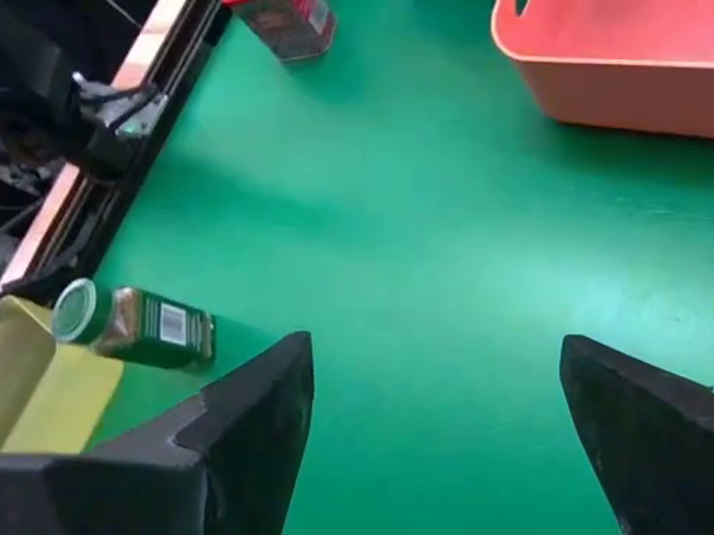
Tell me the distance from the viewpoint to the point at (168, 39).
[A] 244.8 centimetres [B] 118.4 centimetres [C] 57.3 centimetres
C
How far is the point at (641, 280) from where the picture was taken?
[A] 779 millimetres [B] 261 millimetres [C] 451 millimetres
B
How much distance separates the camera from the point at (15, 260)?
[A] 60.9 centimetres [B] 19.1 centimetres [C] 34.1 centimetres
A
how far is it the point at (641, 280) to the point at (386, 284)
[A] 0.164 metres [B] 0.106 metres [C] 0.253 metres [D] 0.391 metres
A
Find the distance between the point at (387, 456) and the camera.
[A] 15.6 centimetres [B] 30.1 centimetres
B
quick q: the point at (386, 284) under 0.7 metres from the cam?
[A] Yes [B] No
A
